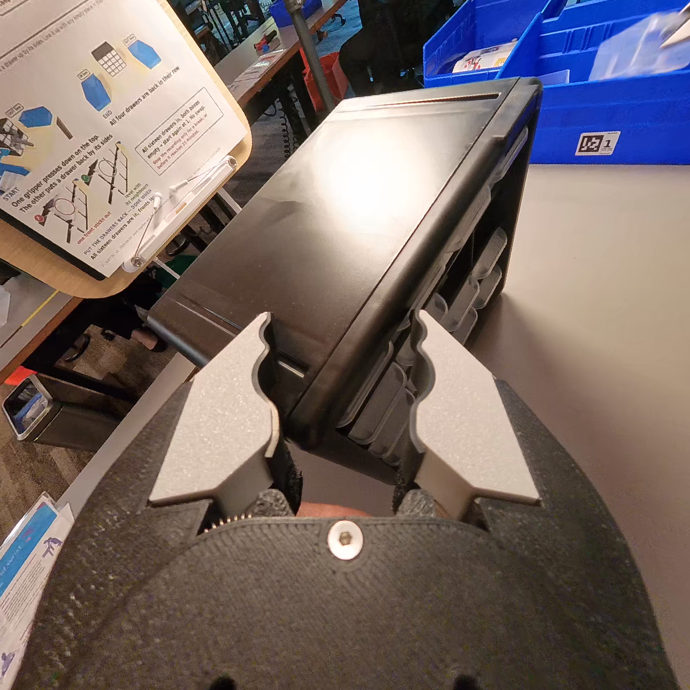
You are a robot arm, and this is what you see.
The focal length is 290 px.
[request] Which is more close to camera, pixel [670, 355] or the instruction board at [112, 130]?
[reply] pixel [670, 355]
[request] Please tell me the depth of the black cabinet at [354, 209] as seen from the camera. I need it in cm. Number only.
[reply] 17.6
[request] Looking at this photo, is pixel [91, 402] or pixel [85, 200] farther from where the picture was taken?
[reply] pixel [91, 402]
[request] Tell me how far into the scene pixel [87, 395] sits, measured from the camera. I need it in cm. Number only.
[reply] 164.5
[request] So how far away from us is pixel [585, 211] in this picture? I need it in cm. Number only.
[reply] 36.9
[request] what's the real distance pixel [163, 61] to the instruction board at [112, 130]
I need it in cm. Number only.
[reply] 10.5
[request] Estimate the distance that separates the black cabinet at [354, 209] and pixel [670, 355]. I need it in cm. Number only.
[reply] 32.3
